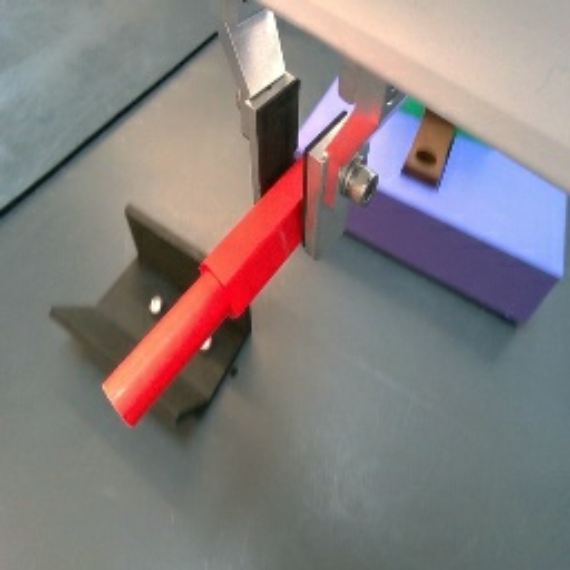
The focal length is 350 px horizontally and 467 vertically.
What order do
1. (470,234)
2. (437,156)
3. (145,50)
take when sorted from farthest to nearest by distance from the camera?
(145,50), (437,156), (470,234)

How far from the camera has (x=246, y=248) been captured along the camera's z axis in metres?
0.135

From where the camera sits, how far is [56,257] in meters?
0.321

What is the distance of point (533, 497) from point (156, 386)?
0.255m

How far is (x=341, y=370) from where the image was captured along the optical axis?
0.902 feet

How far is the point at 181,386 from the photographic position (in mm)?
251

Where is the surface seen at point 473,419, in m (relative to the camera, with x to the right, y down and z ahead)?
(0.146, 0.076, 0.258)

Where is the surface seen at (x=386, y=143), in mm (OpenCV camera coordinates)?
(101, -100, 326)

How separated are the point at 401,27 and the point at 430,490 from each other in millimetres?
235

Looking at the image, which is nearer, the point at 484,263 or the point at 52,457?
the point at 52,457

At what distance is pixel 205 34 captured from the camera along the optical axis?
516mm

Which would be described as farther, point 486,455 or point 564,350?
point 564,350

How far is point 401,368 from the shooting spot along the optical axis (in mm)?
277

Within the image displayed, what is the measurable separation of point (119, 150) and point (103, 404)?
238 mm

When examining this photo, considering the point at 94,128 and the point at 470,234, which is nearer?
the point at 470,234

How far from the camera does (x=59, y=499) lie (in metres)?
0.226

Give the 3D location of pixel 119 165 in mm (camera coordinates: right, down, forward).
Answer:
(-178, -99, 385)

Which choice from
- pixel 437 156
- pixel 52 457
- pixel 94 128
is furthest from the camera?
pixel 94 128

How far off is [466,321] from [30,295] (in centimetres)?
38.1

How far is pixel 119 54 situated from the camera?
0.430m

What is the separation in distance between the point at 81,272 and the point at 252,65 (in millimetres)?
257

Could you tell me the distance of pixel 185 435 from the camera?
0.813ft

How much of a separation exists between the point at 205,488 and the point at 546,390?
266mm
